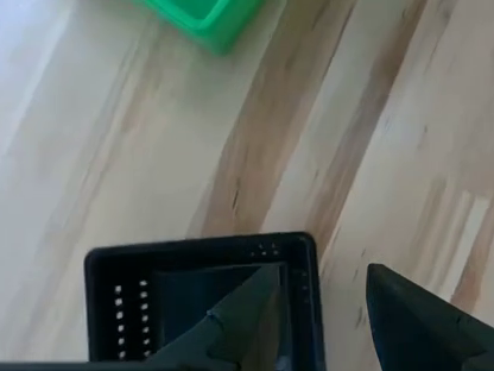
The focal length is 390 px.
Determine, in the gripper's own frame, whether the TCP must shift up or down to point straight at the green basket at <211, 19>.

up

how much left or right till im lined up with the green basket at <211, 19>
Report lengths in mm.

53 millimetres to the left

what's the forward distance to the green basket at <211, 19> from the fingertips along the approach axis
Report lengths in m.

0.13 metres

